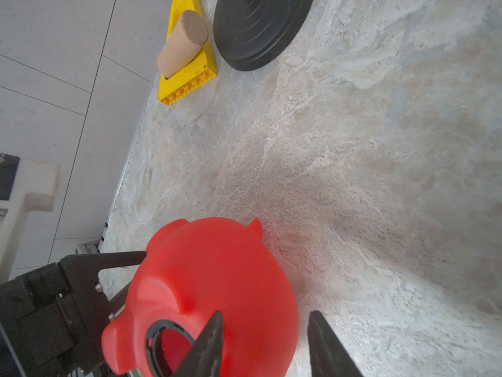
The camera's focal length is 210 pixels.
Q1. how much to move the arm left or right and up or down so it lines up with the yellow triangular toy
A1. 101 millimetres left / 96 millimetres up

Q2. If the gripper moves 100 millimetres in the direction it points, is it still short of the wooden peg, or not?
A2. yes

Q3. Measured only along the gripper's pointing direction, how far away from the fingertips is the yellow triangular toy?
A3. 233 millimetres

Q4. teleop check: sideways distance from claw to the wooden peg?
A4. 95 millimetres left

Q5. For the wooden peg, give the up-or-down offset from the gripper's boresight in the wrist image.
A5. 125 millimetres up

